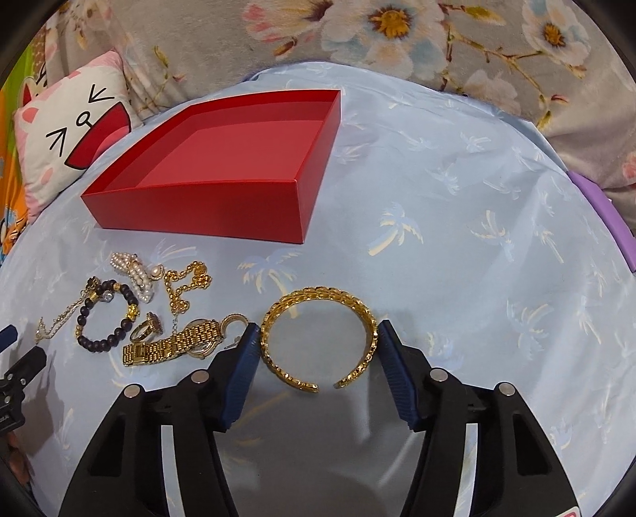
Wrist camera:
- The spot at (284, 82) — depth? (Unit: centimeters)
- I'd say 32.8 centimeters.
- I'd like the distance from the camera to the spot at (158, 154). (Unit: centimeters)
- Estimated at 25.7 centimeters.
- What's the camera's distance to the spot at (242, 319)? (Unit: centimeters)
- It's 12.9 centimeters away.
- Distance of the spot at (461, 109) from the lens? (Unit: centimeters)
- Roughly 27.1 centimeters from the viewpoint.
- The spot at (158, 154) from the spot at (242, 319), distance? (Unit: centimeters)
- Around 28.6 centimeters, point to point.
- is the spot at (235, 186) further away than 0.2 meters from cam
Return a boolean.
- False
